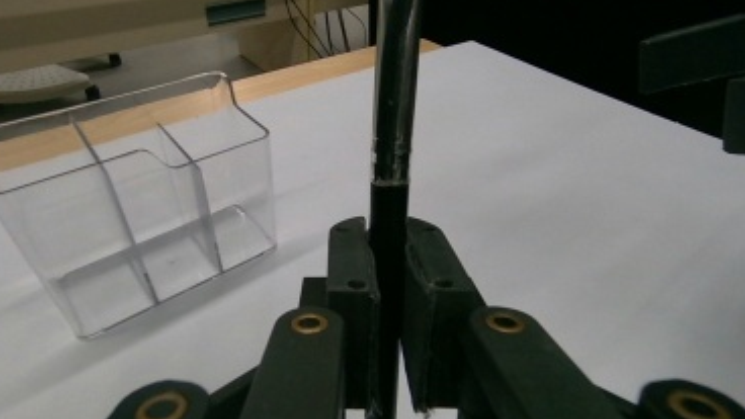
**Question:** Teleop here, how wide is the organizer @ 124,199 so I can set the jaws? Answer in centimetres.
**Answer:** 12.8 cm

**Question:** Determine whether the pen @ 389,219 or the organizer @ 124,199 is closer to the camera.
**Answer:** the pen

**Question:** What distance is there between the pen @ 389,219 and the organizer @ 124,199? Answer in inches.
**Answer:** 6.4 in

